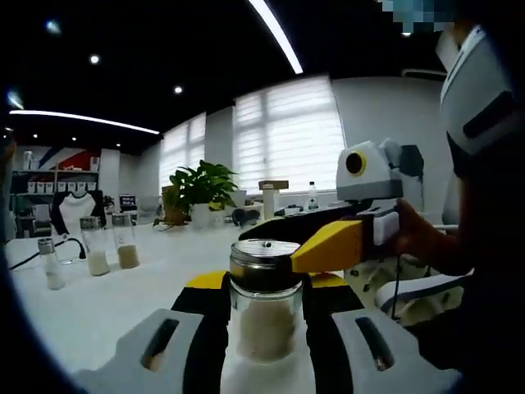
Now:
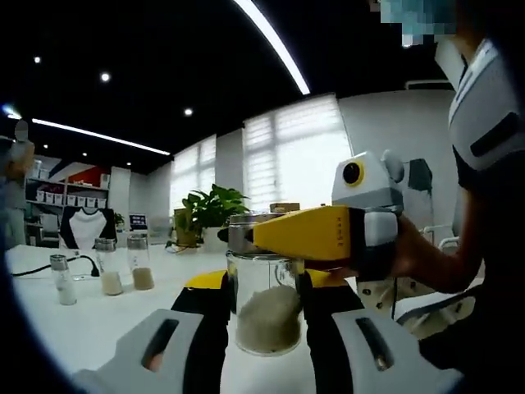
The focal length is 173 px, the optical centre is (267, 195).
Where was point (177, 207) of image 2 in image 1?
[165, 184]
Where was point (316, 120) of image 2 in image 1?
[308, 99]
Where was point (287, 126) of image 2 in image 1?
[278, 105]
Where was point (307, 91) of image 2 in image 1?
[300, 70]
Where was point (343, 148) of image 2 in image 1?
[335, 128]
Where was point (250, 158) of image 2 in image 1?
[240, 136]
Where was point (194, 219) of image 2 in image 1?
[182, 196]
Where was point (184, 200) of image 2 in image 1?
[171, 177]
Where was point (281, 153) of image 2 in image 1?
[272, 130]
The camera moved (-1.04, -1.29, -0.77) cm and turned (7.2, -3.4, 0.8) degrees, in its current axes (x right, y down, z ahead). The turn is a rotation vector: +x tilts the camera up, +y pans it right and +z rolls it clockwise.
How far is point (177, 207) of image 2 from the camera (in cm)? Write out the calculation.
Same point in image 1: (165, 184)
Lens distortion: too large to triangulate
Depth ~ 379.4 cm
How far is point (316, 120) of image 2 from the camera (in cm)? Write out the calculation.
Same point in image 1: (308, 99)
Lens distortion: too large to triangulate
Depth ~ 237.2 cm
